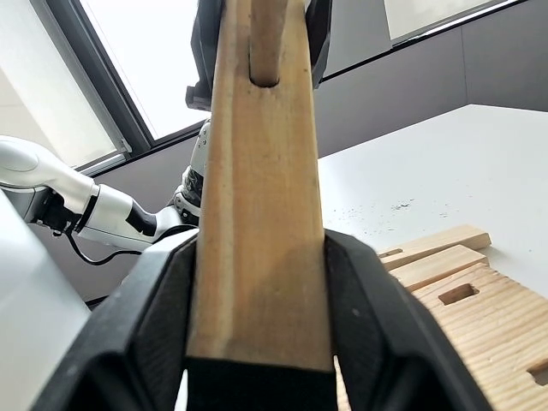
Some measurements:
Depth estimate for the point at column 298, row 339, please. Report lengths in cm. About 7.3 cm.
Camera distance of the point at column 494, row 271 in cm? About 26.1 cm.
what depth is the point at column 185, row 323 at
Report lengths in cm. About 7.5 cm.
If you measured from the camera, would the point at column 456, row 118 or the point at column 38, row 204 be closer? The point at column 38, row 204.
What depth would a depth sensor at the camera report for the point at column 329, row 390 in cm? About 7.1 cm.
How far does the camera sit from the point at column 105, row 312 in cm? About 5.7 cm.
Between the point at column 185, row 323 and the point at column 329, row 390, what's the distance in cm? About 4.4 cm.
